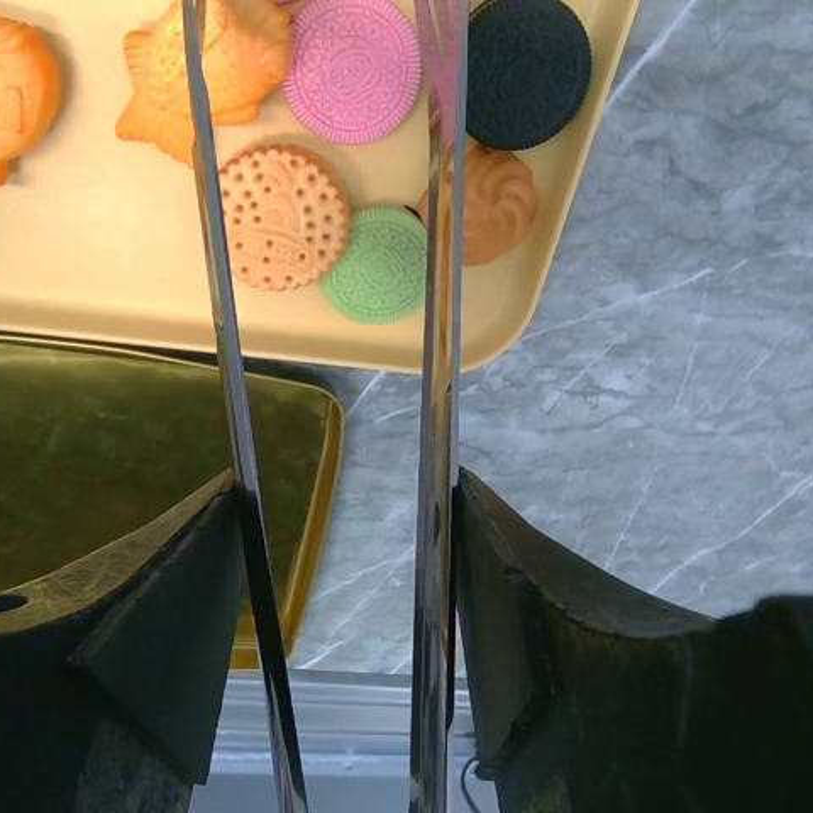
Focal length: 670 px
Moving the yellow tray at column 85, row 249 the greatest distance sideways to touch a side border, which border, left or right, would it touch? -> right
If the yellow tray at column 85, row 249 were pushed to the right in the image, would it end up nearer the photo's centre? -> yes
